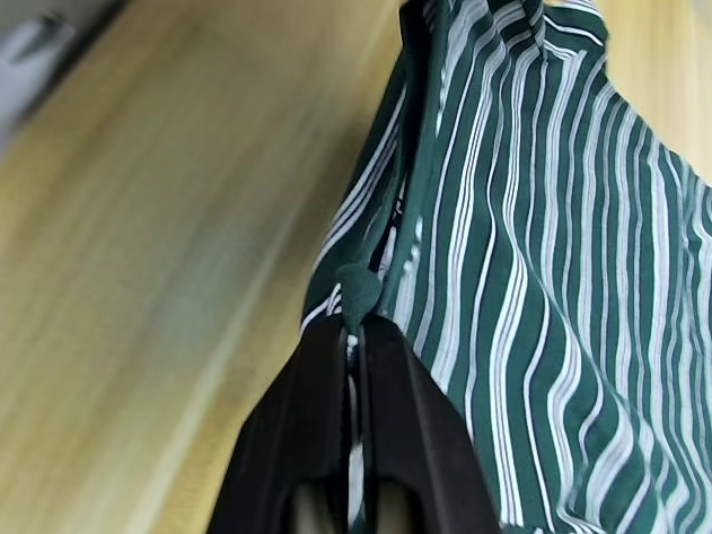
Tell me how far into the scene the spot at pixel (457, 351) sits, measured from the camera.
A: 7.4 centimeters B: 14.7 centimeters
B
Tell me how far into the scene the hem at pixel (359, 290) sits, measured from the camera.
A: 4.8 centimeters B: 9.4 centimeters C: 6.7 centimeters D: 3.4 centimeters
B
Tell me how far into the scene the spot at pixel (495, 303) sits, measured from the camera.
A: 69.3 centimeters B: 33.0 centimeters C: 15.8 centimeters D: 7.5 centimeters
C
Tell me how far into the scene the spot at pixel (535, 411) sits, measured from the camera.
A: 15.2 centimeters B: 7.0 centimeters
A
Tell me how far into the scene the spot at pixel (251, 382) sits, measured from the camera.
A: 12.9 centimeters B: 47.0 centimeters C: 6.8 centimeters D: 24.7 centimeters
A
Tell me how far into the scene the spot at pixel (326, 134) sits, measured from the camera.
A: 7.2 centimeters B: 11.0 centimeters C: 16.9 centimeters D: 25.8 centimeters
C
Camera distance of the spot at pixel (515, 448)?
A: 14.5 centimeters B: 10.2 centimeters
A
